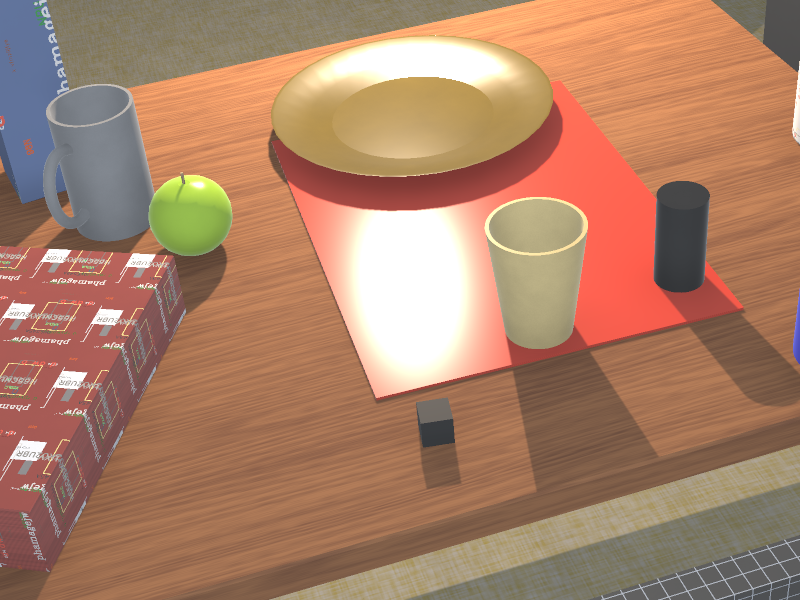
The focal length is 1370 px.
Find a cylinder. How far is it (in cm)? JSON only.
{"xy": [681, 236], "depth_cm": 102.1}
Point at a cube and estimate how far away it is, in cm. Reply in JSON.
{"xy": [435, 422], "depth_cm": 93.1}
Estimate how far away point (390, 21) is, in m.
2.821
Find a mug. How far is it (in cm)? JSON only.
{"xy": [98, 163], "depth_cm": 113.1}
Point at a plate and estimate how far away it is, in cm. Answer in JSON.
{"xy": [412, 105], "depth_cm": 130.8}
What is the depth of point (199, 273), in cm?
112.9
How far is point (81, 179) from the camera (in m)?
1.142
